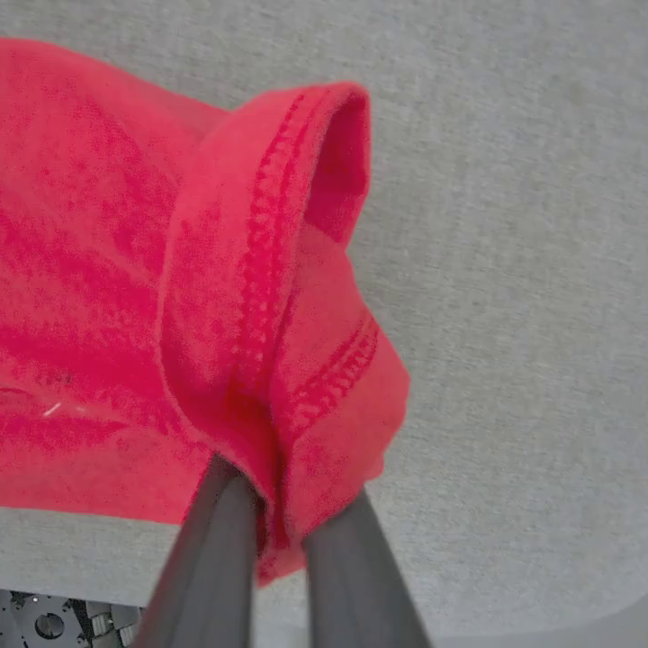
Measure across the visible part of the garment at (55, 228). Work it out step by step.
Real size ≈ 15.6 cm
Endpoints: (19, 505), (78, 55)
Size in the image = √((78 − 19)² + (505 − 55)²) = 454 px
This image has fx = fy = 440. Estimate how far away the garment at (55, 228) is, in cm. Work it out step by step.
Distance = focal length × real size / size in the image = 440 × 15.6 / 454 = 15.1 cm
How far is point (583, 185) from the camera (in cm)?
17.1
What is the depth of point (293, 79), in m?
0.151
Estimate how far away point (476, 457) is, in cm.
18.3
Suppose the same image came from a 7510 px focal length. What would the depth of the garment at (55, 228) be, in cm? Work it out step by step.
Distance = focal length × real size / size in the image = 7510 × 15.6 / 454 = 258.1 cm
